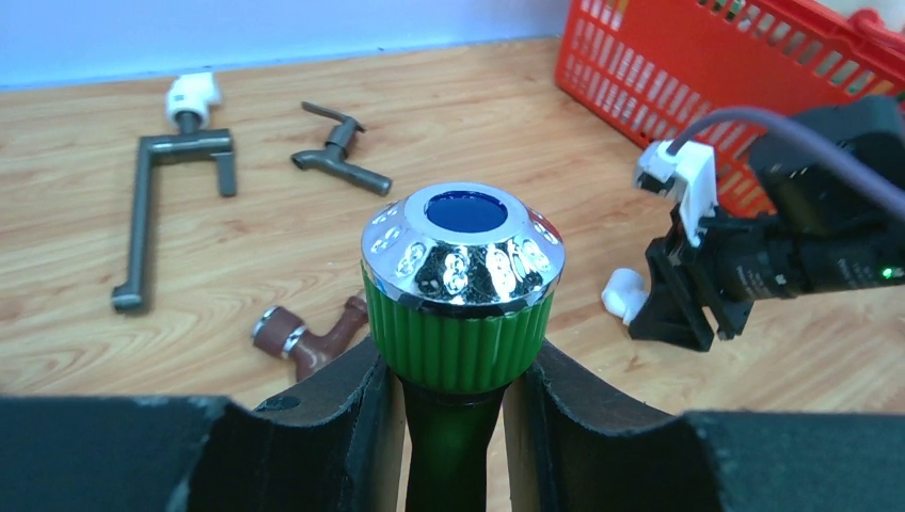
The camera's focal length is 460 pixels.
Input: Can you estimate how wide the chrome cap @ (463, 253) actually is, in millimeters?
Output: about 38 millimeters
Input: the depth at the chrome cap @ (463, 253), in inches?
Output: about 3.1 inches
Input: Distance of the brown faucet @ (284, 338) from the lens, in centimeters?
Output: about 35.9 centimeters
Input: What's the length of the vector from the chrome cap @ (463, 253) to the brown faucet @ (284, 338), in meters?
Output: about 0.319 meters
